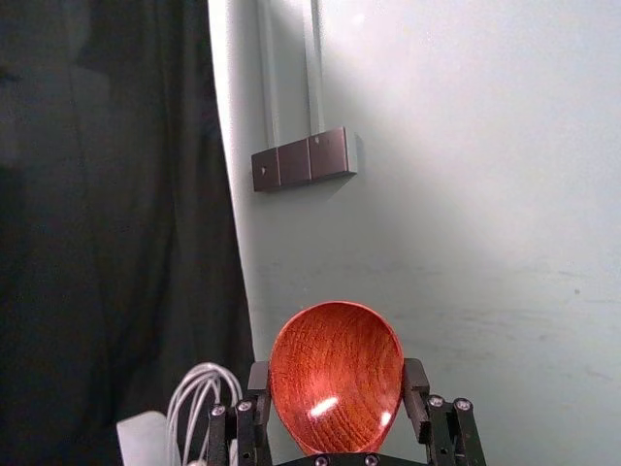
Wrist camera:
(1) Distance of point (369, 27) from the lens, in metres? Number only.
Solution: 0.722
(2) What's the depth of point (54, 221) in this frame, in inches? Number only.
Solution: 28.2
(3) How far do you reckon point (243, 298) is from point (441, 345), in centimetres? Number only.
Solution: 44.1
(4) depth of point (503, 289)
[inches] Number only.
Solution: 23.8
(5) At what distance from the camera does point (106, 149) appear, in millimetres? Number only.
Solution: 781
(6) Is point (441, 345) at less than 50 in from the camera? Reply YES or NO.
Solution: YES
